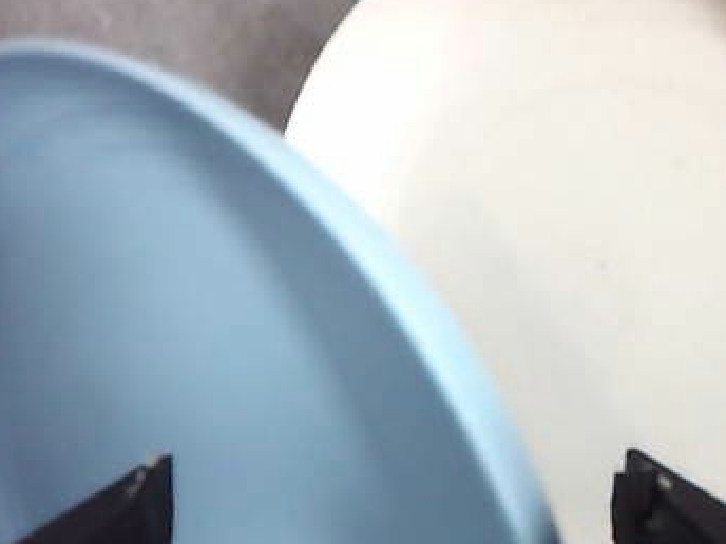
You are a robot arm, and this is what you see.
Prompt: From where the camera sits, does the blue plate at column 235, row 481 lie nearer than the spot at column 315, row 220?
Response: no

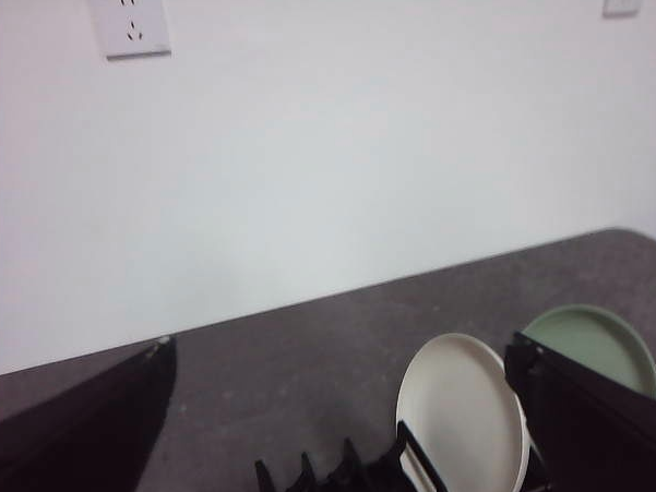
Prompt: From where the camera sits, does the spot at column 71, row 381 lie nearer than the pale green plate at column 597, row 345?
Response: no

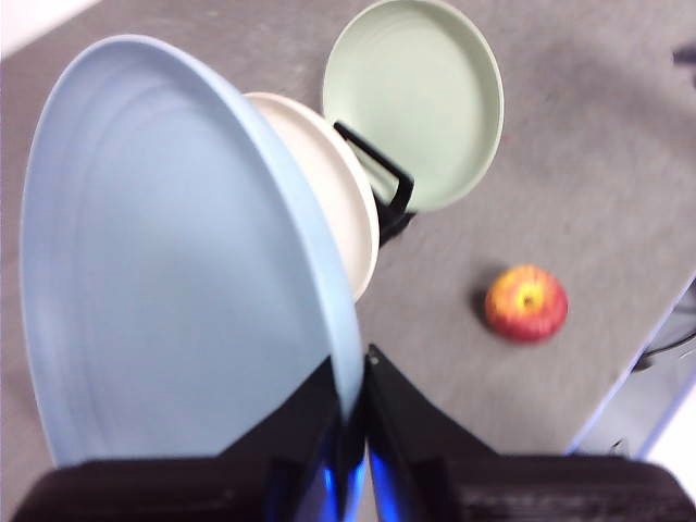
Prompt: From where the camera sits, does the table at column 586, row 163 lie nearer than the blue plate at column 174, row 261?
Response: no

